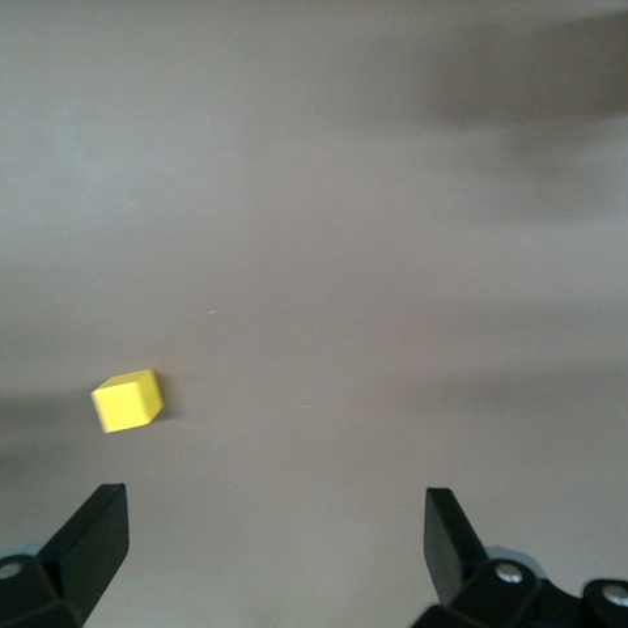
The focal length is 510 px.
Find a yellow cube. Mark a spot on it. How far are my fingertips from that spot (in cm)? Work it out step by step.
Where the fingertips would meet: pixel (281, 500), depth ≈ 16.4 cm
Yellow cube: pixel (130, 399), depth ≈ 53.3 cm
Forward = object depth − fingertip depth = 53.3 − 16.4 = 36.9 cm
Right of the fingertips ≈ -18.4 cm
Down from the fingertips ≈ 2.9 cm
Total distance = √(forward² + right² + down²) = √(36.9² + (-18.4)² + 2.9²) = 41.3 cm
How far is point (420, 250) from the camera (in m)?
0.546
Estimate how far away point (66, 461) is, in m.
0.607
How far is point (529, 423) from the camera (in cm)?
58.2
